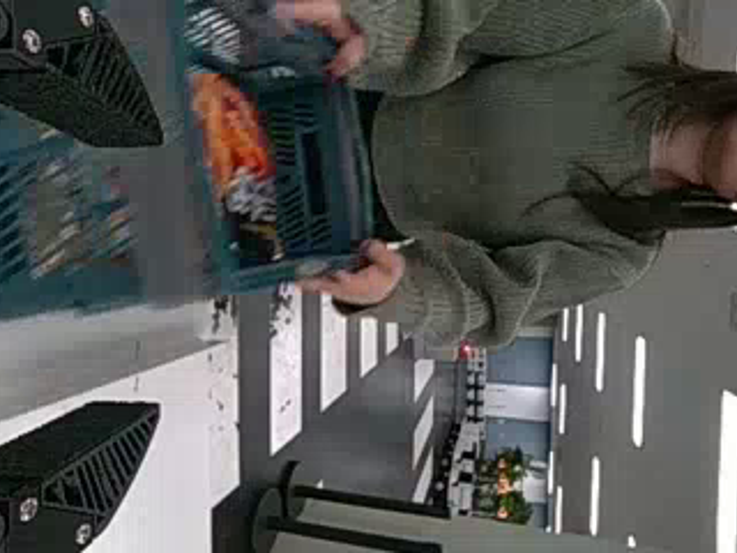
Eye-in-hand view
Input: Work out whether the spot at (x=484, y=498) or the spot at (x=692, y=353) is the more distant one.
Output: The spot at (x=484, y=498).
Input: How far is the spot at (x=696, y=337) from where the picture was taken?
Output: 4.29 m.
Input: Let me know the depth of the spot at (x=332, y=466).
Output: 3.56 m.
Input: Where along the depth axis is the spot at (x=192, y=457), counting from the camera?
Output: 0.62 m.
Input: depth from camera for the spot at (x=302, y=427)
Output: 2.99 m.
